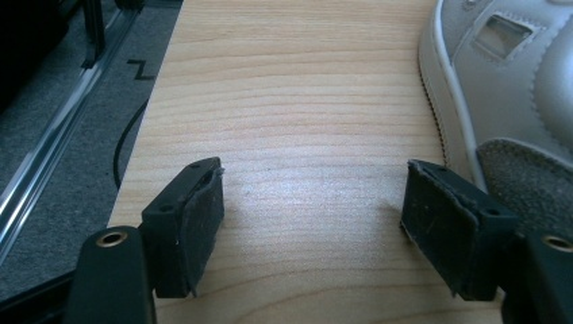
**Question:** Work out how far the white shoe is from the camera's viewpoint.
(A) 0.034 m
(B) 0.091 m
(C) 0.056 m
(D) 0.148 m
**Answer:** (B)

